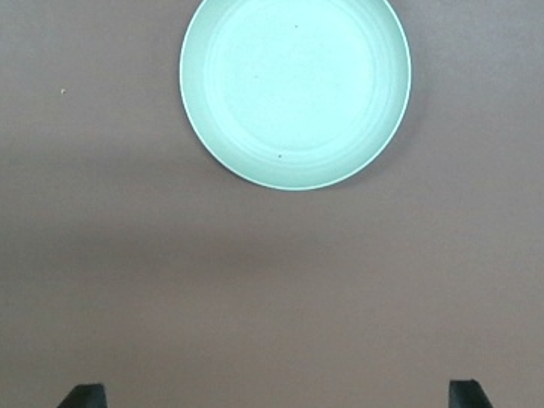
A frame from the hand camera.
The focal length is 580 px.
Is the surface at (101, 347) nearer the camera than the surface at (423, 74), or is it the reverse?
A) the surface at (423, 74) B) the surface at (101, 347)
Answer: A)
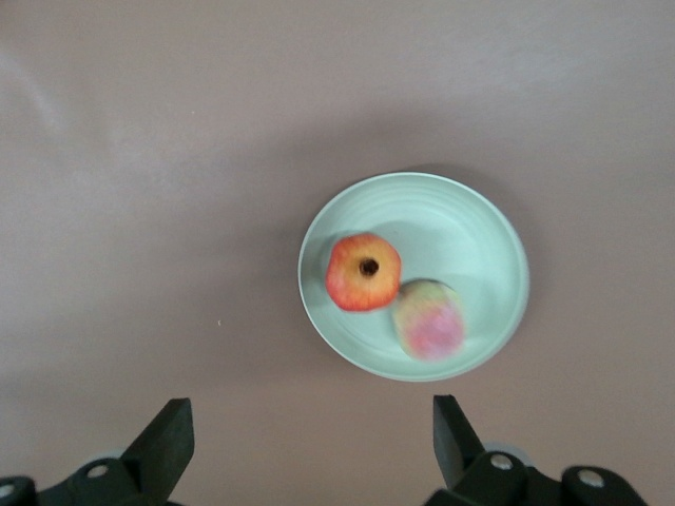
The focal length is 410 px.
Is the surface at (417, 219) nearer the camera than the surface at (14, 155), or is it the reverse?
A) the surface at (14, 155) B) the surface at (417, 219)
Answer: B)
